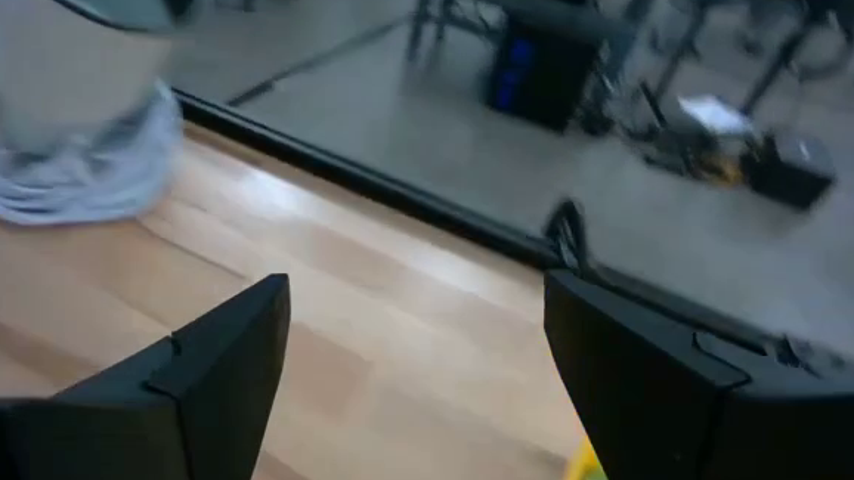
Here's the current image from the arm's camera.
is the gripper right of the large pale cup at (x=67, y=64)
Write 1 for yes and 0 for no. 1
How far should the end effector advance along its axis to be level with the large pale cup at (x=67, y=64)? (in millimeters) 169 millimetres
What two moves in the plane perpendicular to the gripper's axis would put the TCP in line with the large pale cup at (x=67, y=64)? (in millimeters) left 178 millimetres, then up 42 millimetres
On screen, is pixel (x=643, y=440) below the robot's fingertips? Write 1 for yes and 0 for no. 1
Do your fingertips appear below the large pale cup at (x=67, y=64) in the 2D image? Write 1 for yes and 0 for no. 1
